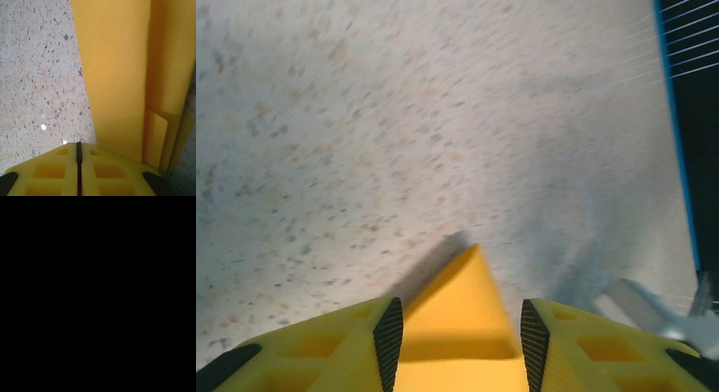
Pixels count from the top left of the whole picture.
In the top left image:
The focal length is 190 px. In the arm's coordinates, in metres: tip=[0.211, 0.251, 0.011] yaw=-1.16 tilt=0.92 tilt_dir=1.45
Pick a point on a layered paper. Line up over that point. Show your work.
Layered paper: pixel (124, 52)
Going straight down, the gripper lands at: (91, 148)
Gap right in the image ≈ 0.024 m
Gap up in the image ≈ 0.047 m
Image right, in the arm's axes = (cos(yaw), sin(yaw)) = (cos(-1.16), sin(-1.16)) = (0.399, -0.917)
Image up, in the arm's axes = (-sin(yaw), cos(yaw)) = (0.917, 0.399)
Move = gap right · image right + gap up · image up = 0.024 · (0.399, -0.917) + 0.047 · (0.917, 0.399) = (0.053, -0.003) m
New position = tip + move = (0.211, 0.251) + (0.053, -0.003) = (0.264, 0.248) m
Distance to move = √(0.053² + (-0.003)²) = 0.053 m
Already lined up (within 0.02 m)? 0.053 ≥ 0.02, so no
